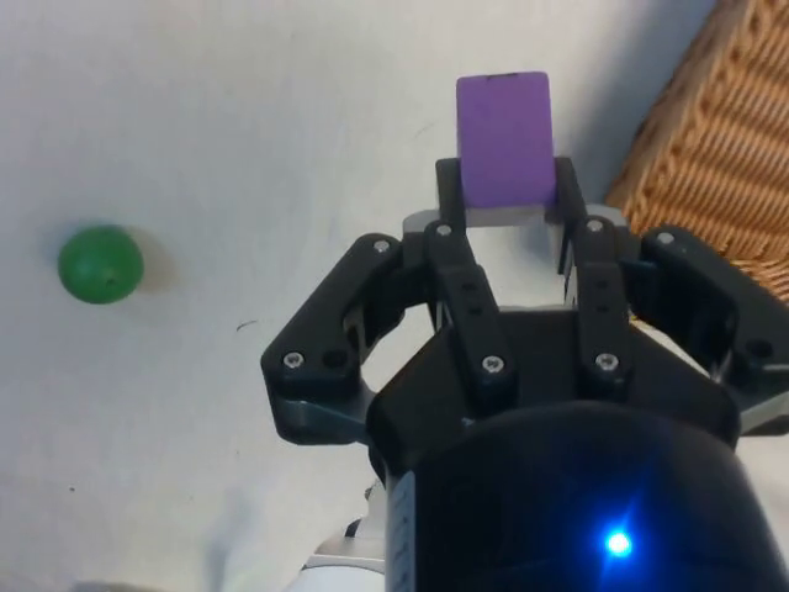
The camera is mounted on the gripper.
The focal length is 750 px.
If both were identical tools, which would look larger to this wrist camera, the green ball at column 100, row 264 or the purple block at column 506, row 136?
the purple block
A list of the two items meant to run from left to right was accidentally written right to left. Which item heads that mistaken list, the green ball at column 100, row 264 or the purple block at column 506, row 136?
the purple block
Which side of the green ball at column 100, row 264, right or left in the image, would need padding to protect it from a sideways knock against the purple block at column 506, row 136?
right
